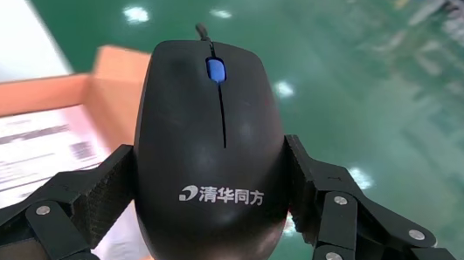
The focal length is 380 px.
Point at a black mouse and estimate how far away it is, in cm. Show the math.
Pixel: (215, 142)
Opposite edges: (137, 162), (285, 157)
Size in the image = sqrt((285 - 137)^2 + (162 - 157)^2) = 148 px
True size: about 5.5 cm
Distance = focal length * true size / size in the image = 380 * 5.5 / 148 = 14.1 cm
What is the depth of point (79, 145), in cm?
43.7
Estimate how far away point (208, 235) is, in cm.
12.3
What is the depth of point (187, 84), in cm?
13.9
